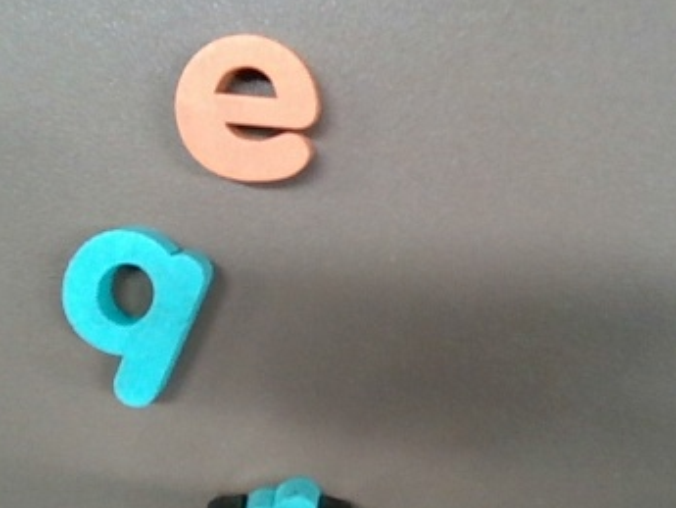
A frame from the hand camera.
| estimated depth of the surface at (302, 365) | 15.1 centimetres |
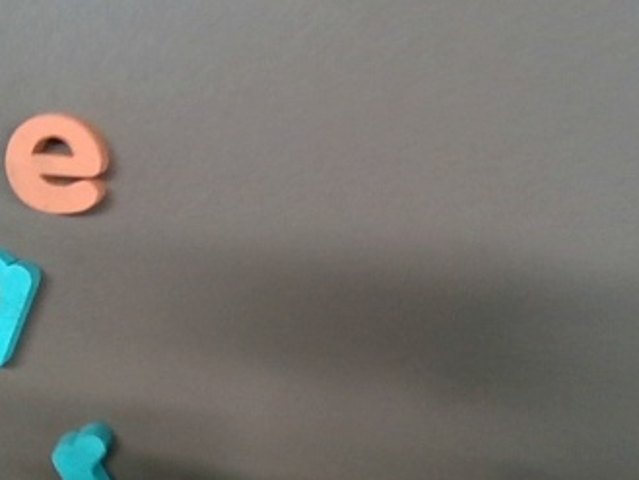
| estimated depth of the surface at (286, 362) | 21.0 centimetres |
